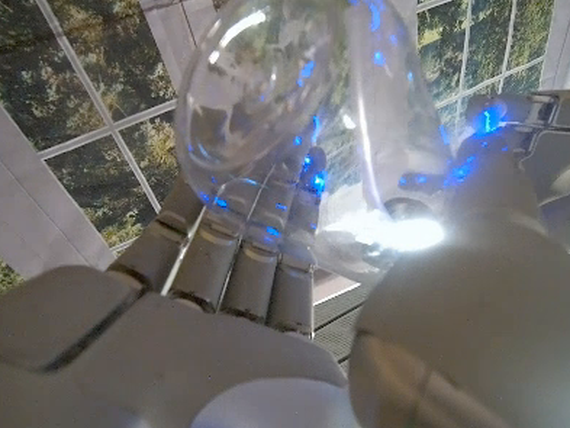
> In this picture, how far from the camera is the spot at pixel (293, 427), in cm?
I'd say 5.6 cm.
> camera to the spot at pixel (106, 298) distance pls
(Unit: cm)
It's about 6.8 cm away.
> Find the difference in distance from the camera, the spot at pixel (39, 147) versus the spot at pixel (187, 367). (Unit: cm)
Around 45.2 cm deeper.
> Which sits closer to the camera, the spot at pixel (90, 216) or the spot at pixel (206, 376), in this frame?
I'd say the spot at pixel (206, 376).
